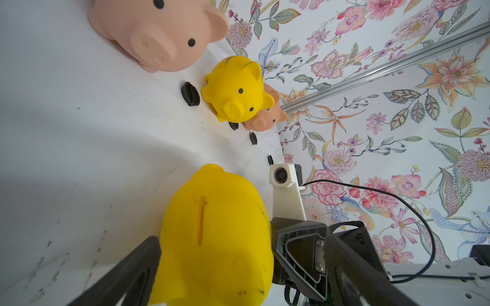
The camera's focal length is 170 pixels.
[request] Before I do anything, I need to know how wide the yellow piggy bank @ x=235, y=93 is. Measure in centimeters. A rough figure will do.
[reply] 9
